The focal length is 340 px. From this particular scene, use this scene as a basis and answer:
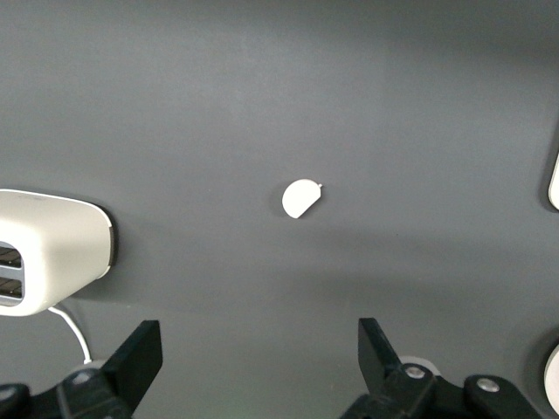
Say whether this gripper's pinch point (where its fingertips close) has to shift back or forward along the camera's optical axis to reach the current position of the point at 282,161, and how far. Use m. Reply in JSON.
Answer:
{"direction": "forward", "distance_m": 0.363}

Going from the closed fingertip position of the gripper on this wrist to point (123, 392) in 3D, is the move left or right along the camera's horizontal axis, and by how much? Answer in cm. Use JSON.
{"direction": "left", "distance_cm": 4.5}

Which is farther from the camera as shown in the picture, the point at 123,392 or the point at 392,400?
the point at 123,392

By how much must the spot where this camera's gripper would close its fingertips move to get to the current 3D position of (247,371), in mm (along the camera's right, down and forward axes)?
(-52, 223, 443)

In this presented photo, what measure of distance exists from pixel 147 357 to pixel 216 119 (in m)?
0.439

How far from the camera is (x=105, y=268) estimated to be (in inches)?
22.01

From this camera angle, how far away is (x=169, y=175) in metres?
0.545

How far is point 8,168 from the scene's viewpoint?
56.4 cm

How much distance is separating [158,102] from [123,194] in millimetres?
161

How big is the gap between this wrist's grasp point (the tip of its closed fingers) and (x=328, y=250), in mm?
396

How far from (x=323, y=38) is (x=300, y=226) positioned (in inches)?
11.10

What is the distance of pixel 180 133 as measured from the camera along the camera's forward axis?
53.1 cm

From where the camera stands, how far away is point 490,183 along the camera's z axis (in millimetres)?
510

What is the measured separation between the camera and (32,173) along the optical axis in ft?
1.845

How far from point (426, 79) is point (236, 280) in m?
0.430

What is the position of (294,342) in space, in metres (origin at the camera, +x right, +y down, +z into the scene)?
(0.022, 0.225, 0.588)

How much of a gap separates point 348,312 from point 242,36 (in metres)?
0.467

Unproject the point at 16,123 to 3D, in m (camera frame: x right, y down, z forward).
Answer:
(-0.434, -0.147, 0.547)

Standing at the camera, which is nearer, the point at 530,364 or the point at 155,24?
the point at 155,24

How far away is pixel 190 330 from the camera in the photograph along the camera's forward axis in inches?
23.59

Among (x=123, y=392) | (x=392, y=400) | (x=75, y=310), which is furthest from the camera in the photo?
(x=75, y=310)

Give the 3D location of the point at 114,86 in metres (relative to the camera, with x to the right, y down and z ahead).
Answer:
(-0.261, -0.197, 0.524)

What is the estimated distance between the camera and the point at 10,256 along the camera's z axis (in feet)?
1.459

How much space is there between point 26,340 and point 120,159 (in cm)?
40.2

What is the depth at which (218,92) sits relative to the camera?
0.514m

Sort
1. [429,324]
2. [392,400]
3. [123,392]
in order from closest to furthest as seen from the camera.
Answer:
[392,400]
[123,392]
[429,324]
